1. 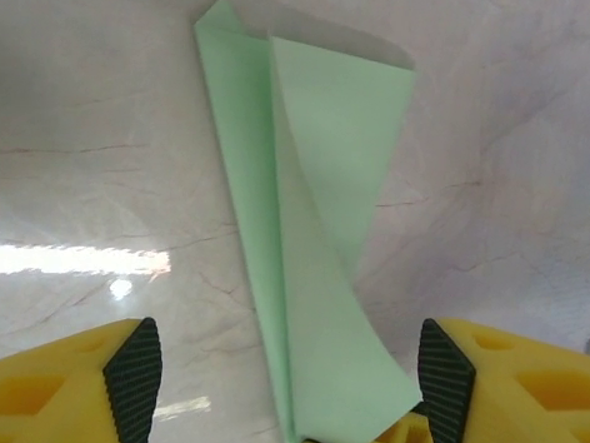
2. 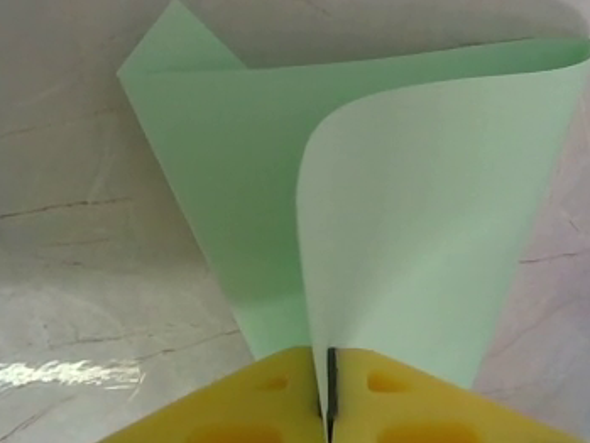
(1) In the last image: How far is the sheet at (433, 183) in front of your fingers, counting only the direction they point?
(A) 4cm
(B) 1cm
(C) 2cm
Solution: (A)
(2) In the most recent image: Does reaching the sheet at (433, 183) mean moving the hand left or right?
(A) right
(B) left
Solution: (A)
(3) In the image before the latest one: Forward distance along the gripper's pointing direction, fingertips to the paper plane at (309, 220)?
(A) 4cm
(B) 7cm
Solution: (B)
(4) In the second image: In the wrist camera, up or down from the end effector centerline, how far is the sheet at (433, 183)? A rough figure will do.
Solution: 1cm up
